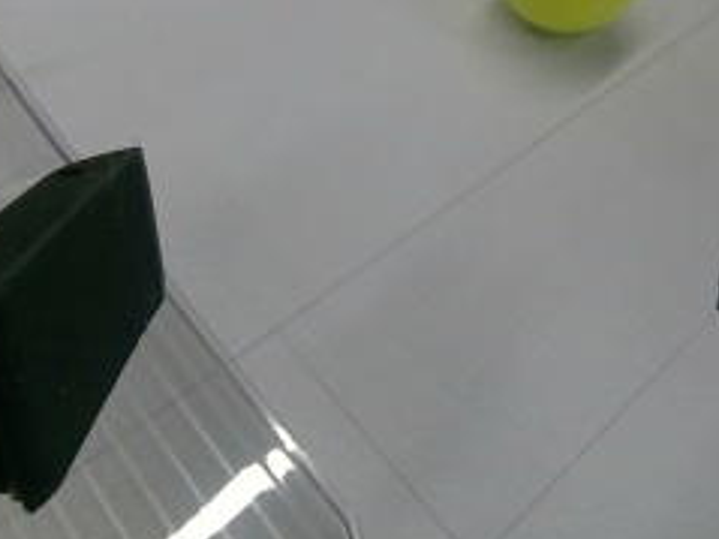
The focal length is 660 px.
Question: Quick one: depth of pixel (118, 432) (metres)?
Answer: Maybe 0.198m.

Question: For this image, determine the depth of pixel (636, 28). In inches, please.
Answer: Somewhere near 11.7in.

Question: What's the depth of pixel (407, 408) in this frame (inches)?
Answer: Its depth is about 8.0in.

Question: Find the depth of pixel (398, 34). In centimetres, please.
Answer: About 29.2cm.

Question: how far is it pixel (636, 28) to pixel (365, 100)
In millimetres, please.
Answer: They're about 138mm apart.

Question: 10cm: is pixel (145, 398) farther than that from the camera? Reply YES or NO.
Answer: YES.

